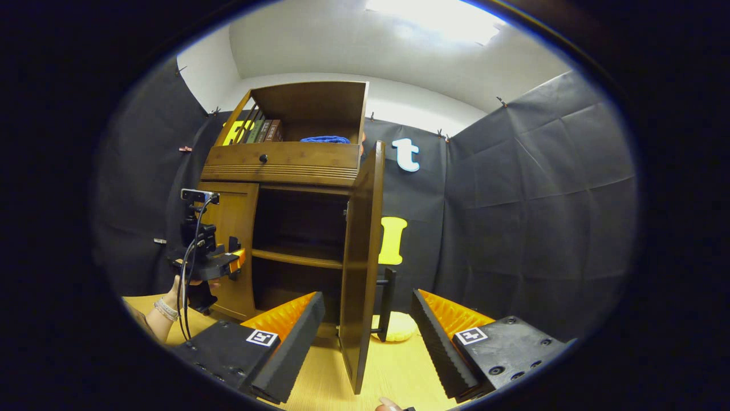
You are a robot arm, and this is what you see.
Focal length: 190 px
Input: does the point at x=433, y=228 exceed 100in in distance from the camera
(Y/N)
Output: N.
Input: Between the point at x=440, y=78 and the point at x=404, y=346, which is nearer the lens?
Output: The point at x=404, y=346.
Input: Camera-to-point at x=461, y=186 range? In inches, please.
Output: 40in.
